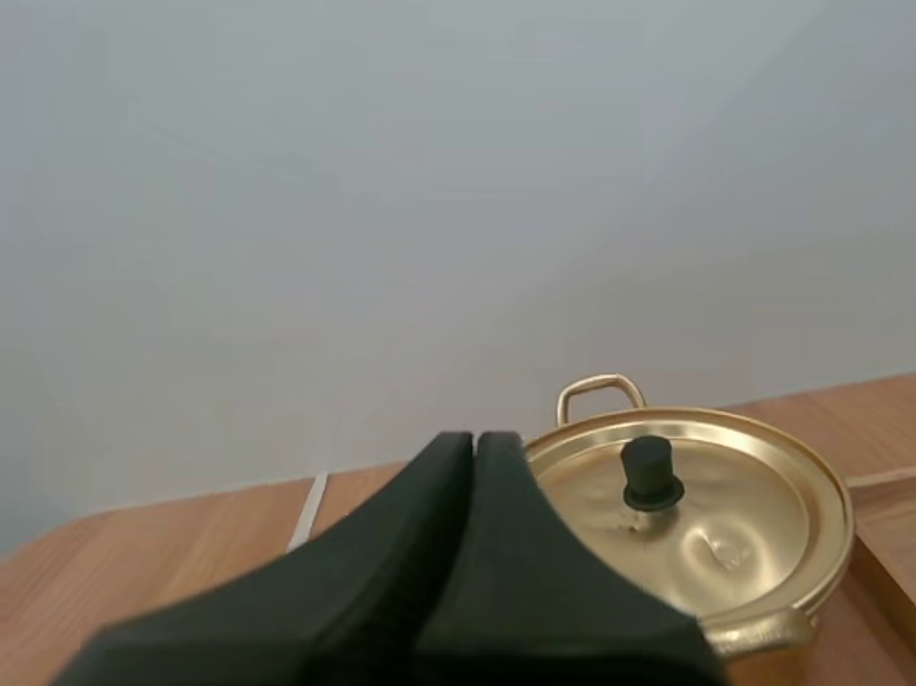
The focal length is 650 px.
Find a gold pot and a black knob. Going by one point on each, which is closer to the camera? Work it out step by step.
Gold pot: at (746, 551), depth ≈ 25.8 cm
Black knob: at (653, 489), depth ≈ 28.6 cm
Compare the depths: 25.8 < 28.6
Answer: gold pot
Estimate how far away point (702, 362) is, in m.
0.498
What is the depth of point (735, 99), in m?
0.438
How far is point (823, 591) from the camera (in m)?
0.231
